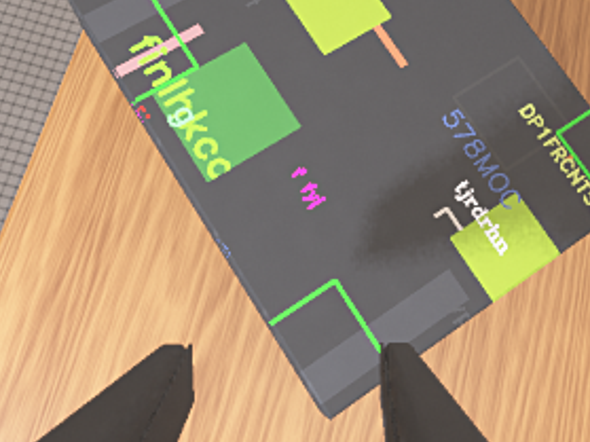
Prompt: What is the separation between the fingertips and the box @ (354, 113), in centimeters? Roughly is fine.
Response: Roughly 8 centimeters.

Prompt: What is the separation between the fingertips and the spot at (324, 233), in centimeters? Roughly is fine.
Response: Roughly 6 centimeters.

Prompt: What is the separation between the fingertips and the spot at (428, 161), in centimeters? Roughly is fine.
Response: Roughly 8 centimeters.

